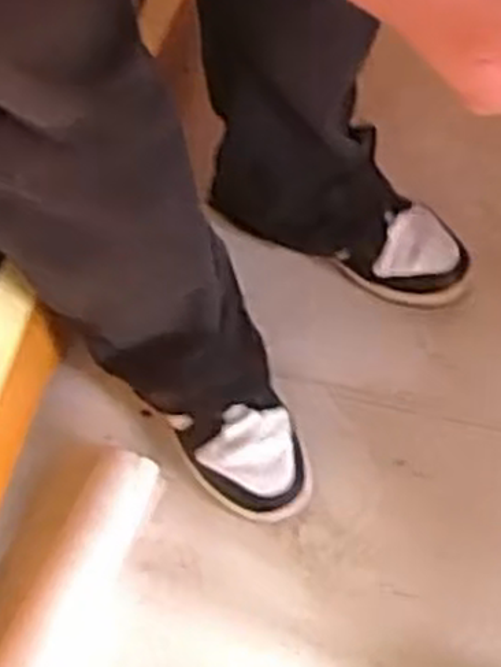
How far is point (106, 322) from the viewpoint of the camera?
0.823 metres

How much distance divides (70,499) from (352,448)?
27.1 centimetres

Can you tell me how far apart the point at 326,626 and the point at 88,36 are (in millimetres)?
562

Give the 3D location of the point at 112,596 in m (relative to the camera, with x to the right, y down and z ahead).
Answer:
(-0.124, 0.238, 0.905)

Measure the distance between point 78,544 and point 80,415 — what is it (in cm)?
13.3

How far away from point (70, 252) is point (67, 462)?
29.7cm

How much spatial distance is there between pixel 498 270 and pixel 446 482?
24.8 centimetres

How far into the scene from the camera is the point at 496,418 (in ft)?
3.227

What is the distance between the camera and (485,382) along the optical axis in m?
1.004

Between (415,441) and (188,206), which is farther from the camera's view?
(415,441)

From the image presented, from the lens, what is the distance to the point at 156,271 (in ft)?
2.546

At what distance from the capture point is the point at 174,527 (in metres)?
0.960

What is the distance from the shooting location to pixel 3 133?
0.591 metres

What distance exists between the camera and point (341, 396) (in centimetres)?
100.3

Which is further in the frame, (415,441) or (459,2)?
(415,441)

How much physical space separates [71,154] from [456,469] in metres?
0.513

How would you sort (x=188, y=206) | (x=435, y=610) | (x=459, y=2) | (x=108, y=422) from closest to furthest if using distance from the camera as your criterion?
(x=459, y=2), (x=188, y=206), (x=435, y=610), (x=108, y=422)

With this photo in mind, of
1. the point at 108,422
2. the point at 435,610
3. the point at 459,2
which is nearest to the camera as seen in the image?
the point at 459,2

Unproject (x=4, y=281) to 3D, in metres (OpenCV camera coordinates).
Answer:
(-0.195, -0.040, 0.834)

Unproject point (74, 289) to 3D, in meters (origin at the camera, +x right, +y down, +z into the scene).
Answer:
(-0.130, -0.031, 0.768)

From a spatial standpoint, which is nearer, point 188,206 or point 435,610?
point 188,206

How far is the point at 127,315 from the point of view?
2.685 feet

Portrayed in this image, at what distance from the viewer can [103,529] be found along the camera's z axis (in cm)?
91.7
